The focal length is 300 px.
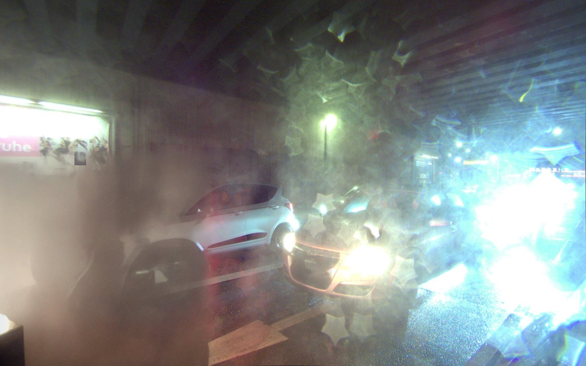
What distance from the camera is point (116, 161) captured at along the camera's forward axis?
32.2 ft

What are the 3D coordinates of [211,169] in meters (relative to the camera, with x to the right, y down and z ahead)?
(-3.07, -0.39, 12.08)

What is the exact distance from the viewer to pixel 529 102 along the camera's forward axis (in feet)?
48.5

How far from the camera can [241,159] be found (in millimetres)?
13037

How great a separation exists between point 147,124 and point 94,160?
202 cm

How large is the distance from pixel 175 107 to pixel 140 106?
3.90 feet

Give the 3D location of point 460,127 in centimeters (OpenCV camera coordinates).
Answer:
(1250, -366, 2215)

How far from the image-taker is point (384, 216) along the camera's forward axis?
17.4 feet

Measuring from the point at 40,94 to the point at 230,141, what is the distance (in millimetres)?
6224

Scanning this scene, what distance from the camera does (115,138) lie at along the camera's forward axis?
967 centimetres

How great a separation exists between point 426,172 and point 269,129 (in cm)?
1652

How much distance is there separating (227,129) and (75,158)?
17.6 feet

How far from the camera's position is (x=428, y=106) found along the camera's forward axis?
53.8ft

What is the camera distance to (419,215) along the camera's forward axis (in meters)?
3.92

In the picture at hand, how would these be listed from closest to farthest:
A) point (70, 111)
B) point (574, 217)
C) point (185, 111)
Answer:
1. point (70, 111)
2. point (185, 111)
3. point (574, 217)

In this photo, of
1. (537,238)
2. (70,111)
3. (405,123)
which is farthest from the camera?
(405,123)

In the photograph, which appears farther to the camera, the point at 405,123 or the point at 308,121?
the point at 405,123

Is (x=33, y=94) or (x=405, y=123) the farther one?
(x=405, y=123)

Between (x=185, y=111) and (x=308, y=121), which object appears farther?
(x=308, y=121)

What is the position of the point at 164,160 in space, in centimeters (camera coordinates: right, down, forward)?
(-445, -65, 1082)

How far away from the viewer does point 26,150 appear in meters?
8.27

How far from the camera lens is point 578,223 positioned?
35.1 ft

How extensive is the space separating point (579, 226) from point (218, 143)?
43.1ft
